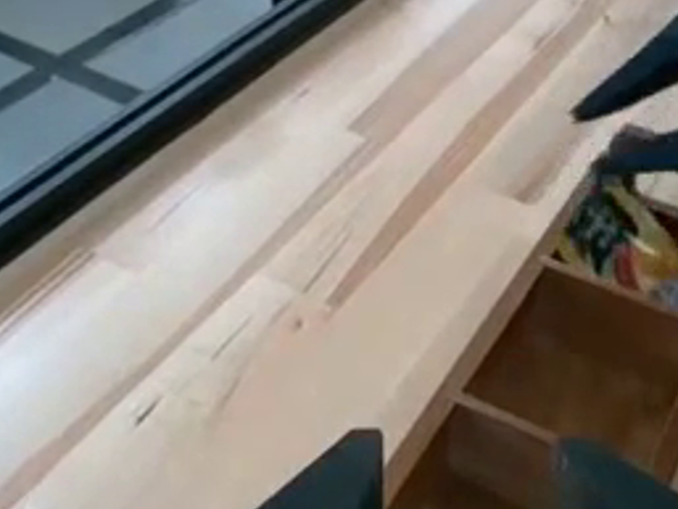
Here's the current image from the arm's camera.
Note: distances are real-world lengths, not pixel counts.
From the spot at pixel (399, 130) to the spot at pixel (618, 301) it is 8 in.
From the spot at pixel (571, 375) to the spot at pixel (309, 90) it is 10 in.
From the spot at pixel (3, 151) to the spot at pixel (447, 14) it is 65 in.
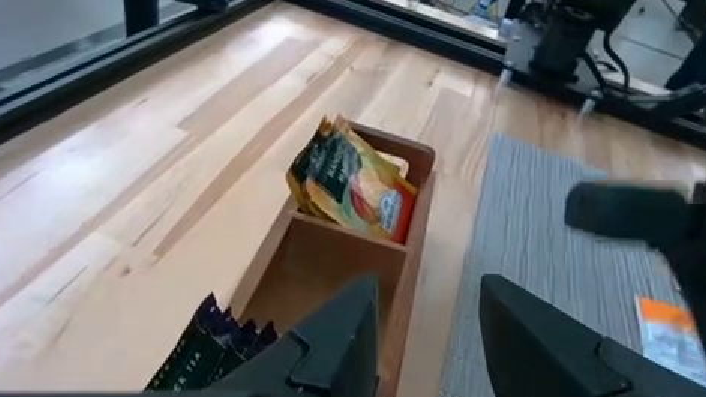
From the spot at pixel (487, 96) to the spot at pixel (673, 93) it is 10 in.
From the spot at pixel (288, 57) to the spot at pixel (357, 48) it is 4 in.
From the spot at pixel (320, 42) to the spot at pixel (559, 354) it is 22 in.
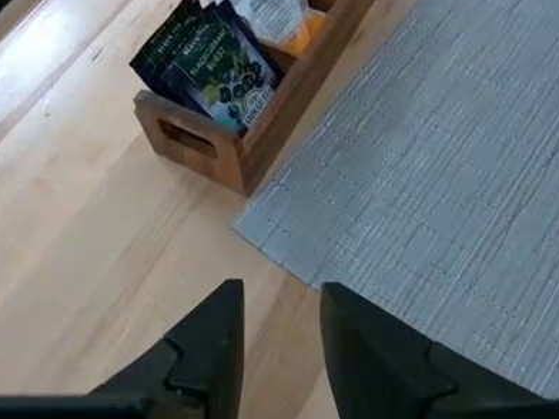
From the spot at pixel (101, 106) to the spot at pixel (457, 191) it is 10 in.
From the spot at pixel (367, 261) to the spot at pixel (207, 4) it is 7 in.
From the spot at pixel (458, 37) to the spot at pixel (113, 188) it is 11 in.
